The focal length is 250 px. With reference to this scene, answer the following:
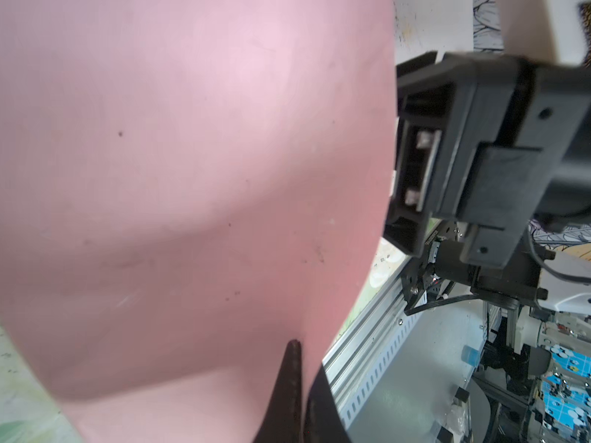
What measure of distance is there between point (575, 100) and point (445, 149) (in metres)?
0.03

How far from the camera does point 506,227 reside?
0.282 feet

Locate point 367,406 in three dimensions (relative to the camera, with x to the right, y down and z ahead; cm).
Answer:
(10.4, 24.8, 36.4)

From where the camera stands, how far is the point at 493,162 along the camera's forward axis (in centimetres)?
7.6

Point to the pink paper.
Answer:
(187, 172)

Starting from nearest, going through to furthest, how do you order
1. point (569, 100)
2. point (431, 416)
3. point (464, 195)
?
point (569, 100) → point (464, 195) → point (431, 416)

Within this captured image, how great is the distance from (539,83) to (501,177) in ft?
0.08

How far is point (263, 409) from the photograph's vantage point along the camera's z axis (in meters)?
0.14

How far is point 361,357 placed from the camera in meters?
0.34

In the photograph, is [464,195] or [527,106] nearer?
[527,106]

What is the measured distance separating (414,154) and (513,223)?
0.04 metres

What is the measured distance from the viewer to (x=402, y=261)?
1.236 ft

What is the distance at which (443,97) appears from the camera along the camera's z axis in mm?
77

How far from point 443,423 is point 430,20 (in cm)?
80.0

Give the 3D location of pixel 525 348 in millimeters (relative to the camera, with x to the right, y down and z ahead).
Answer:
(1124, 579, 1200)

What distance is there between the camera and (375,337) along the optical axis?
14.06 inches

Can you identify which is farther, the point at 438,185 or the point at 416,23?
the point at 416,23

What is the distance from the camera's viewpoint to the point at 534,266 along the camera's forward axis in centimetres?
30.5
